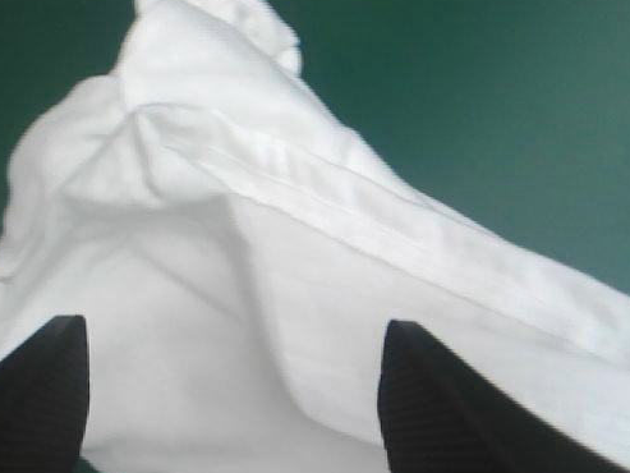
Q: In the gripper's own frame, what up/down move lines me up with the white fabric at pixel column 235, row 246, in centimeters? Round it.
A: 3 down
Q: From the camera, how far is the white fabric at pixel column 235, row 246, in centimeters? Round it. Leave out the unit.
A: 25
